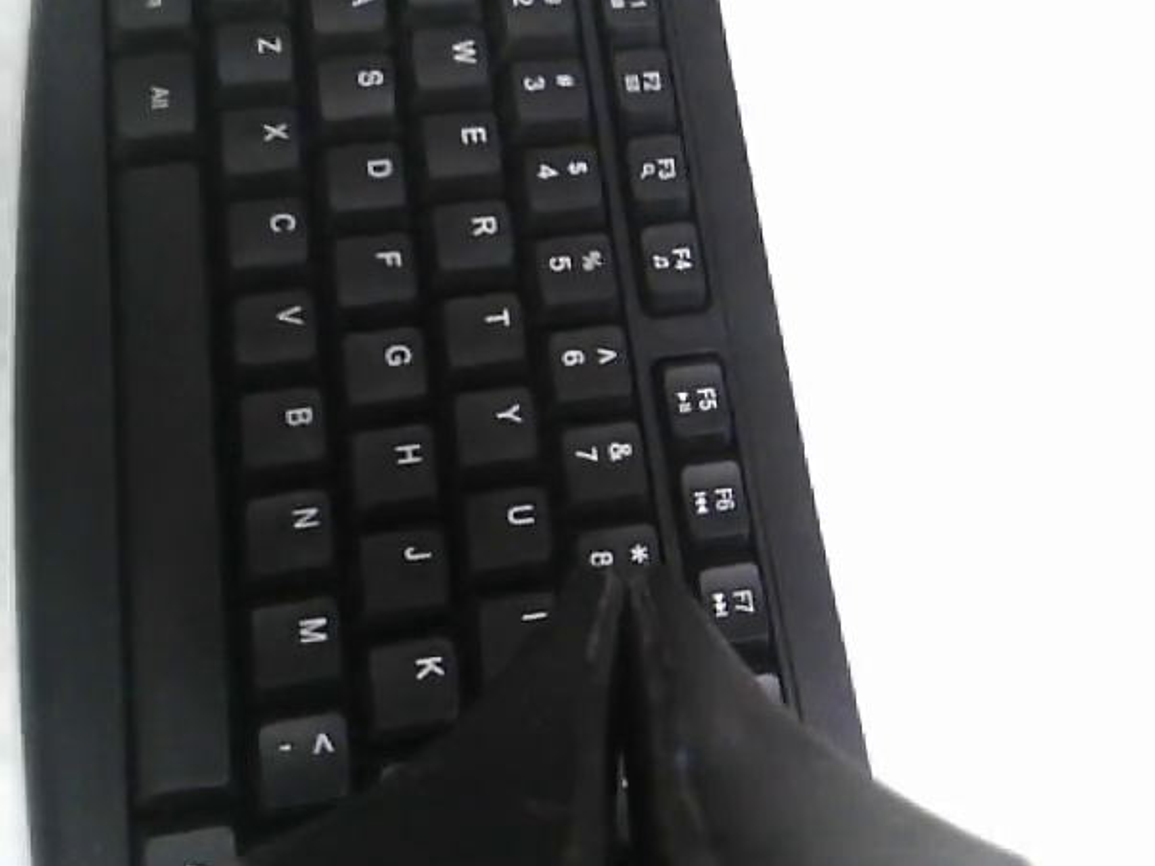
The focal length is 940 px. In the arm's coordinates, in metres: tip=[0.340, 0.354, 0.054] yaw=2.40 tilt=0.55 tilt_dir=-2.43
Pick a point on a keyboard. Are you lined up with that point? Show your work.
Keyboard: pixel (397, 328)
Spot straight below the gripper: (595, 661)
Offset right in the image ~ -0.038 m
Offset up in the image ~ 0.061 m
Image right, in the arm's axes = (cos(yaw), sin(yaw)) = (cos(2.40), sin(2.40)) = (-0.737, 0.675)
Image up, in the arm's axes = (-sin(yaw), cos(yaw)) = (-0.675, -0.737)
Move = offset right * image right + offset up * image up = -0.038 * (-0.737, 0.675) + 0.061 * (-0.675, -0.737) = (-0.013, -0.071) m
New position = tip + move = (0.340, 0.354) + (-0.013, -0.071) = (0.327, 0.283) m
Length of the move = sqrt((-0.013)**2 + (-0.071)**2) = 0.072 m
Lined up (within 0.02 m)? 0.072 >= 0.02, so no
